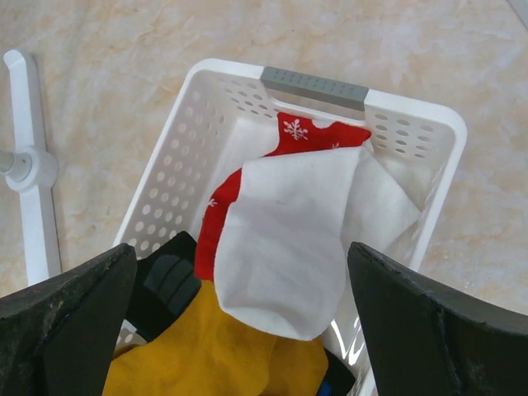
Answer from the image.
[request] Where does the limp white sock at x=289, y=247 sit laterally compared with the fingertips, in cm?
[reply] It's 2.9 centimetres right.
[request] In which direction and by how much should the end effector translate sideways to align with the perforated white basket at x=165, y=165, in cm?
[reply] Best guess: 6.7 centimetres left.
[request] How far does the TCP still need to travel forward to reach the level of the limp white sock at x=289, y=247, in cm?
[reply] 4.5 centimetres forward.
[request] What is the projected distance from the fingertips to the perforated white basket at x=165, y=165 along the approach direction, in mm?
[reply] 134 millimetres.
